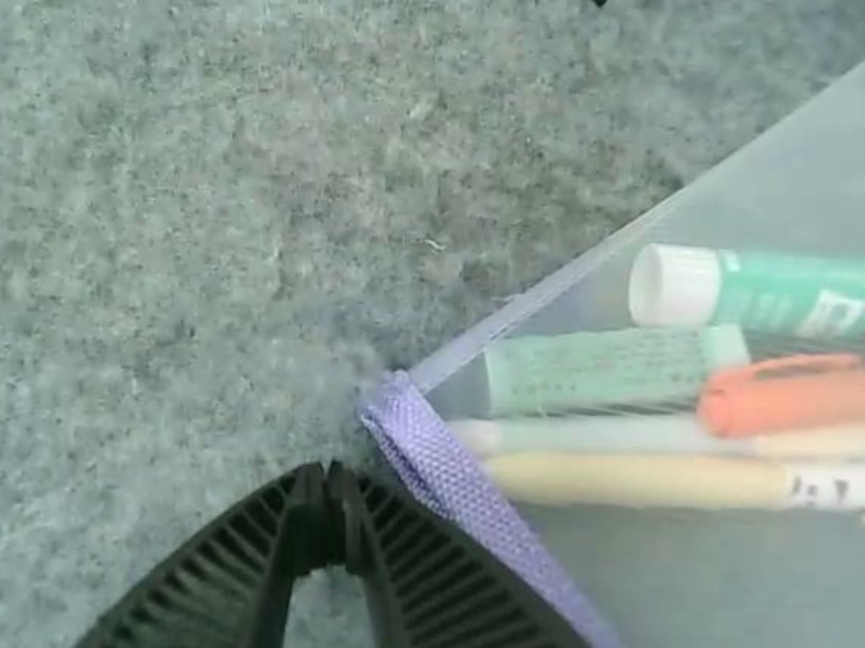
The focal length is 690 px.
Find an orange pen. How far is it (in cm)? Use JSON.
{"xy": [783, 396], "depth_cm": 15.2}
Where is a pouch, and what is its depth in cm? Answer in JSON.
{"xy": [419, 445], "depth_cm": 13.5}
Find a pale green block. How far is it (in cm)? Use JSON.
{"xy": [599, 375], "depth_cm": 15.4}
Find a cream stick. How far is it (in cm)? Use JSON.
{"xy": [636, 480], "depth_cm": 14.9}
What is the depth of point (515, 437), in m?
0.150
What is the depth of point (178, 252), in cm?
16.1
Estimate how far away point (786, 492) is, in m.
0.150
